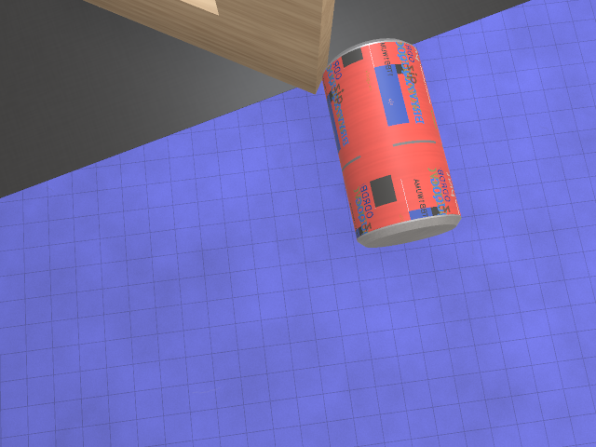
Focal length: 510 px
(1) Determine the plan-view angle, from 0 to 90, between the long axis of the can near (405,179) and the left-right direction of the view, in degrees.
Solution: 79°.
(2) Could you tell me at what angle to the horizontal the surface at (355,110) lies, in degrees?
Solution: 40°.
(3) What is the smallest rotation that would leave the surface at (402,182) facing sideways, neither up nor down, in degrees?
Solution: 82°.
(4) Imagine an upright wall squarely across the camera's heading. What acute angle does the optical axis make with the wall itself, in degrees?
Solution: 12°.
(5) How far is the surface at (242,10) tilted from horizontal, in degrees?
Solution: 90°.
